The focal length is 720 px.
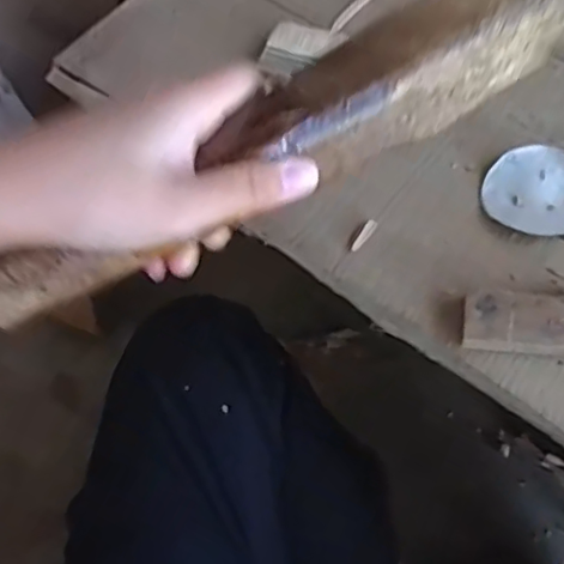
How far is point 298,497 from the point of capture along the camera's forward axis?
24.63 inches

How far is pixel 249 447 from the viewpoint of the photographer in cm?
60.7

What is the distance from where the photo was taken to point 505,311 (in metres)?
0.50

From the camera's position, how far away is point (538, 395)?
494mm

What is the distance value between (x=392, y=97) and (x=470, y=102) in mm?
42

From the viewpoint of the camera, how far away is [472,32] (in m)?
0.30

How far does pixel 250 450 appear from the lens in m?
0.61

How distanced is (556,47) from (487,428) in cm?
55.2

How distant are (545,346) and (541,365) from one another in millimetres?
20

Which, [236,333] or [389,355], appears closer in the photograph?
[236,333]

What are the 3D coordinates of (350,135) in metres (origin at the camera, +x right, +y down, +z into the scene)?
(0.030, -0.064, 0.312)

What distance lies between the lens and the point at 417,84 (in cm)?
30.5

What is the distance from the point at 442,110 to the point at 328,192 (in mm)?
257

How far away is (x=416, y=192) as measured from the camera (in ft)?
1.87

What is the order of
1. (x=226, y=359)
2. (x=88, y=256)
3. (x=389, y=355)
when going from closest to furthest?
1. (x=88, y=256)
2. (x=226, y=359)
3. (x=389, y=355)

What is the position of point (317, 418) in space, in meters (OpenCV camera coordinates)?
(0.035, 0.127, 0.680)

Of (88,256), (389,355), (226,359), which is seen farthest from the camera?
(389,355)

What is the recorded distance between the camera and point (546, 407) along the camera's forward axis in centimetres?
49.0

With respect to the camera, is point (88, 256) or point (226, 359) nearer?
point (88, 256)

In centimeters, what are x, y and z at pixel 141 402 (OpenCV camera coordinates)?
(-11.3, 9.9, 61.4)

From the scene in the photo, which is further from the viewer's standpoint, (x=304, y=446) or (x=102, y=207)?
(x=304, y=446)

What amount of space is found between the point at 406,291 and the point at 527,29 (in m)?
0.27

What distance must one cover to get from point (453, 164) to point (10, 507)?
1.963 ft
